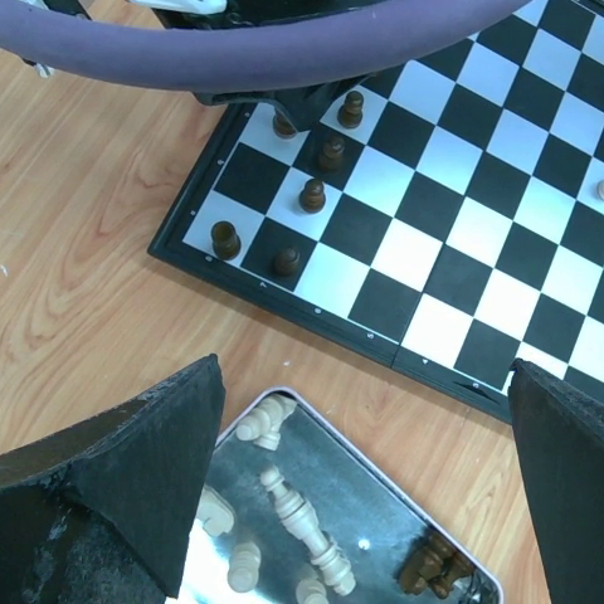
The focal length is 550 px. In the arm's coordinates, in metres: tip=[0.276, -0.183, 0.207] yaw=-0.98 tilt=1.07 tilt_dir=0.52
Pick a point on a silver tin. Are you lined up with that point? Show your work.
Silver tin: at (381, 502)
Where the gripper would land if it went straight down: (322, 390)
Error right in the picture ≈ 0.037 m
Error up in the picture ≈ -0.068 m
Picture right, in the arm's axes = (cos(yaw), sin(yaw)) = (cos(-0.98), sin(-0.98)) = (0.557, -0.830)
Picture up, in the arm's axes = (-sin(yaw), cos(yaw)) = (0.830, 0.557)
Move = error right * picture right + error up * picture up = 0.037 * (0.557, -0.830) + (-0.068) * (0.830, 0.557) = (-0.036, -0.069) m
New position = tip + move = (0.276, -0.183) + (-0.036, -0.069) = (0.240, -0.252) m
Distance to move = sqrt((-0.036)^2 + (-0.069)^2) = 0.078 m
Lined up (within 0.02 m)? 0.078 >= 0.02, so no
